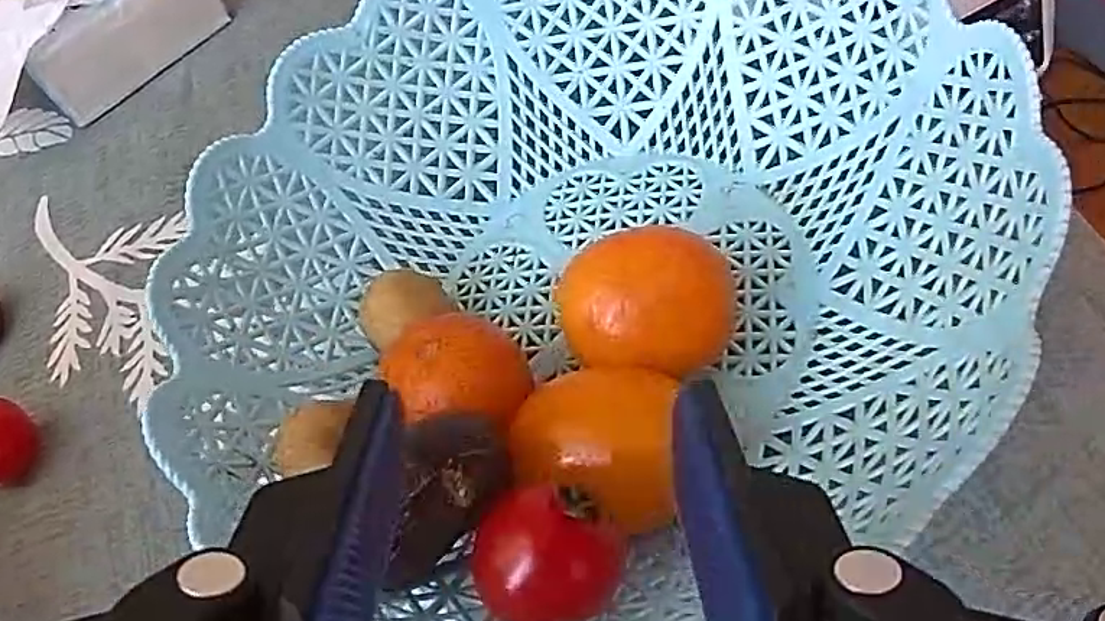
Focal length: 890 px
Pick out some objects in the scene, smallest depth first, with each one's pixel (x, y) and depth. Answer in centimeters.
1. small brown fruit: [308, 439], 18.3 cm
2. small brown fruit: [395, 301], 22.6 cm

